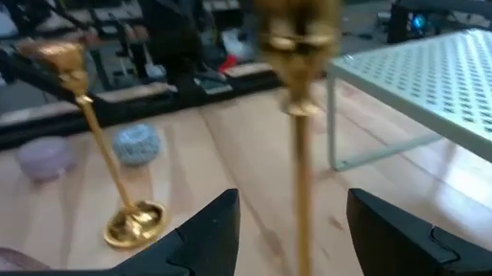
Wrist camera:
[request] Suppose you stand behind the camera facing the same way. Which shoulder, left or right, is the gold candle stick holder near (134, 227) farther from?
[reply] right
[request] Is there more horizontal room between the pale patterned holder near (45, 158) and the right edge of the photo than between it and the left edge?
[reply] yes
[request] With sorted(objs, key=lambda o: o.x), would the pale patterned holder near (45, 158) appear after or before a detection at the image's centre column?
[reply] before
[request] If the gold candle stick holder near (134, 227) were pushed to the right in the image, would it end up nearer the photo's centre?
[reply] yes
